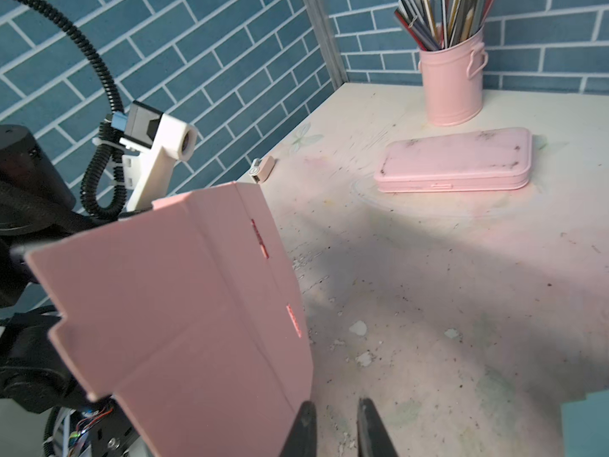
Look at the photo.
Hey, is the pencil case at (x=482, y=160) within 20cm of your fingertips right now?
No.
